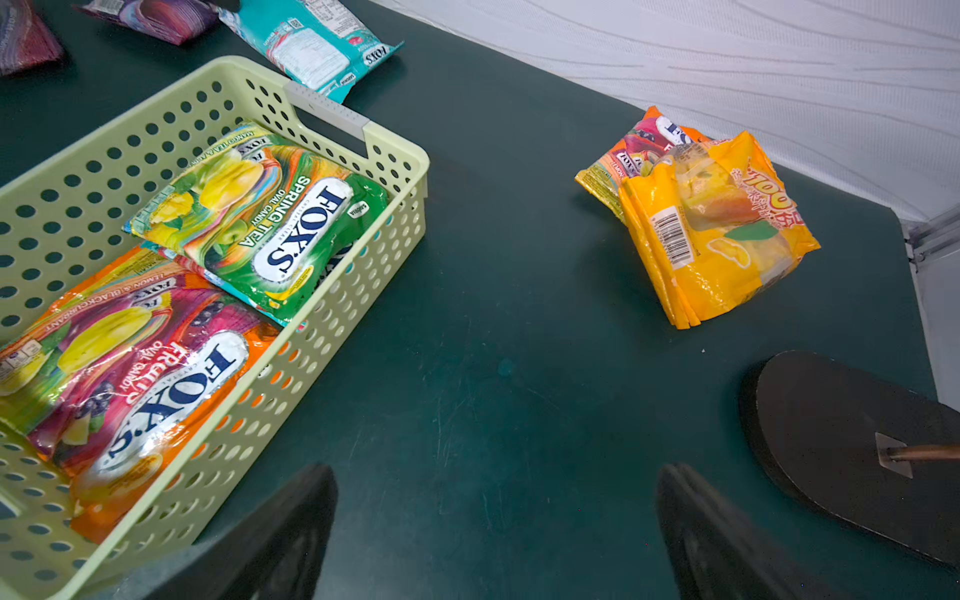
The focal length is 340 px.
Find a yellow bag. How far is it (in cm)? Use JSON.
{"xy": [721, 234], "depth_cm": 29.7}
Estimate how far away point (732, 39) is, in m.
0.371
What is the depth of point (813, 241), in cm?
32.2
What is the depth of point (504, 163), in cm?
39.4
